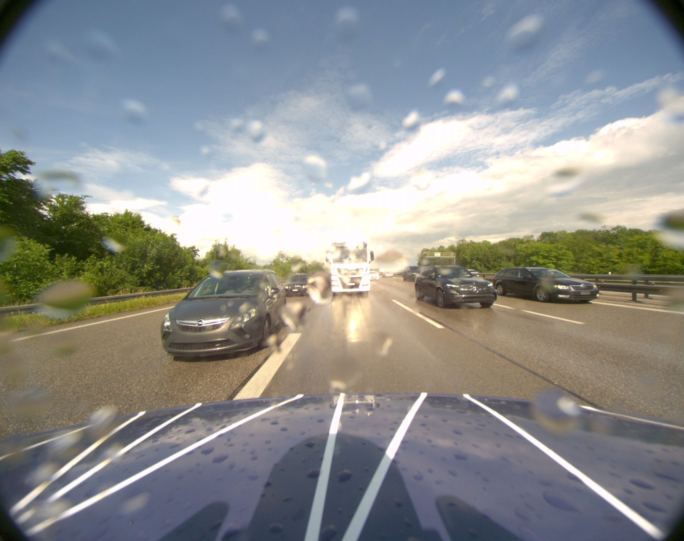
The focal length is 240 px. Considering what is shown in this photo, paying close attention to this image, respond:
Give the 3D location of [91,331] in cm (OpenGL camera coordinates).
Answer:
(-802, -186, -765)

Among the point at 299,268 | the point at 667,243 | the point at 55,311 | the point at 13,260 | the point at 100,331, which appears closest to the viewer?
the point at 100,331

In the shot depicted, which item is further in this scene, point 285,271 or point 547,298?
point 285,271

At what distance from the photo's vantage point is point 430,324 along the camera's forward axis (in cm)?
708

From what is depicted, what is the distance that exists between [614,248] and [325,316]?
63714 millimetres

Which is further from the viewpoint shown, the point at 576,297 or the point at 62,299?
the point at 62,299

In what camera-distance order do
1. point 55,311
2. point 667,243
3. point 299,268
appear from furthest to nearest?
point 299,268
point 667,243
point 55,311

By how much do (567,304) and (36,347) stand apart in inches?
674

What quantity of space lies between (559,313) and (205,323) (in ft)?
34.1

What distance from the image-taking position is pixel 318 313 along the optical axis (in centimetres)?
942

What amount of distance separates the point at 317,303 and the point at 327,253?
12.6 feet

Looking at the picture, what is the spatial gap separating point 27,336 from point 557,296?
18260mm

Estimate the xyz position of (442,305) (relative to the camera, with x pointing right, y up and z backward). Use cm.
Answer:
(435, -140, -1051)

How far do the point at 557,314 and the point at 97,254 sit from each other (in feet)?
93.0

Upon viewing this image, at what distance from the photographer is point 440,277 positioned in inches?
487

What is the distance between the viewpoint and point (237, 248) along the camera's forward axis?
39.7 m

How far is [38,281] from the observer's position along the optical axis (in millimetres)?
10463

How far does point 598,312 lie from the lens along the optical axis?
8.04 m

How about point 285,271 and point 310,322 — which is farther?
point 285,271

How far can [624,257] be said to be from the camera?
44.3m

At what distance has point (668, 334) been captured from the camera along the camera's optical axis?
5.46 metres

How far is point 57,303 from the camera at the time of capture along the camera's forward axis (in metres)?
10.6

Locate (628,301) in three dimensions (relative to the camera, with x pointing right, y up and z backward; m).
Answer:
(12.59, -1.22, -10.61)
